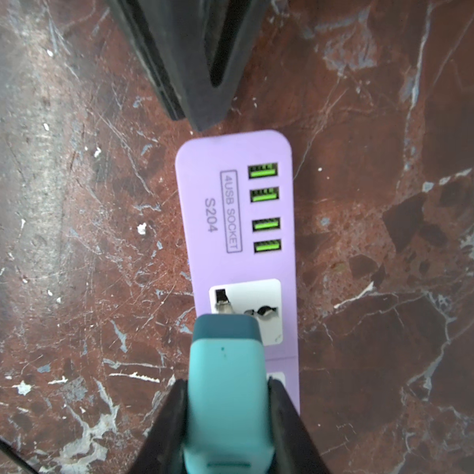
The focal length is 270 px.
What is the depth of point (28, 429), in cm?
17.8
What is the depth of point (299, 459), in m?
0.061
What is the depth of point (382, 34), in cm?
12.7
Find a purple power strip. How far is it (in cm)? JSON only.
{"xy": [214, 162], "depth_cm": 10.8}
